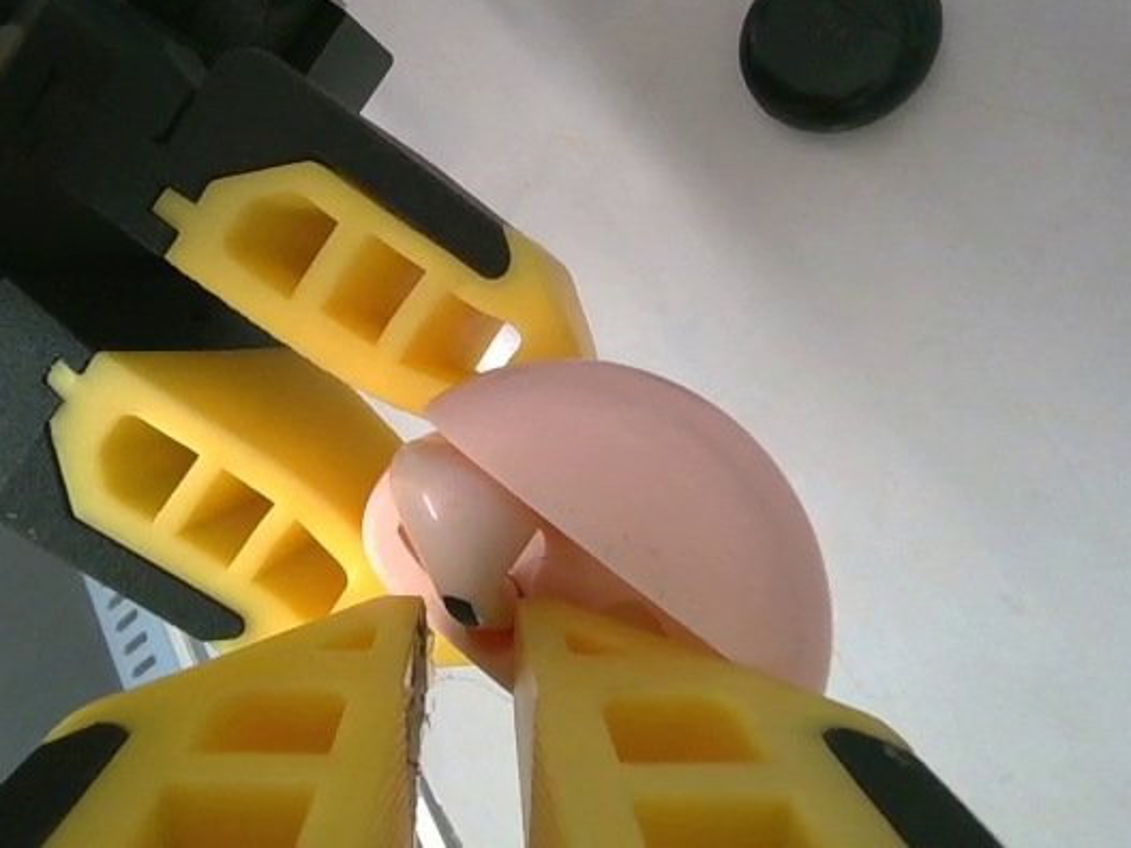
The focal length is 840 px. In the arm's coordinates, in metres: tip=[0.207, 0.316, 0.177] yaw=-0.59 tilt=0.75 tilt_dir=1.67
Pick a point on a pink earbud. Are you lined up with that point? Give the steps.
Pink earbud: pixel (455, 536)
Where the gripper would land if it went straight down: (470, 634)
Error right in the image ≈ 0.006 m
Error up in the image ≈ 0.013 m
Image right, in the arm's axes = (cos(yaw), sin(yaw)) = (cos(-0.59), sin(-0.59)) = (0.831, -0.556)
Image up, in the arm's axes = (-sin(yaw), cos(yaw)) = (0.556, 0.831)
Move = error right × image right + error up × image up = 0.006 × (0.831, -0.556) + 0.013 × (0.556, 0.831) = (0.012, 0.007) m
Target = tip + move = (0.207, 0.316) + (0.012, 0.007) = (0.219, 0.323) m
Length of the move = √(0.012² + 0.007²) = 0.014 m
Lined up (within 0.02 m)? 0.014 < 0.02, so yes
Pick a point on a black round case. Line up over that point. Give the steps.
Black round case: pixel (840, 35)
Where the gripper would land if it went straight down: (470, 634)
Error right in the image ≈ 0.026 m
Error up in the image ≈ 0.121 m
Image right, in the arm's axes = (cos(yaw), sin(yaw)) = (cos(-0.59), sin(-0.59)) = (0.831, -0.556)
Image up, in the arm's axes = (-sin(yaw), cos(yaw)) = (0.556, 0.831)
Move = error right × image right + error up × image up = 0.026 × (0.831, -0.556) + 0.121 × (0.556, 0.831) = (0.089, 0.086) m
Target = tip + move = (0.207, 0.316) + (0.089, 0.086) = (0.296, 0.402) m
Length of the move = √(0.089² + 0.086²) = 0.124 m
Lined up before the move (within 0.02 m)? 0.124 ≥ 0.02, so no
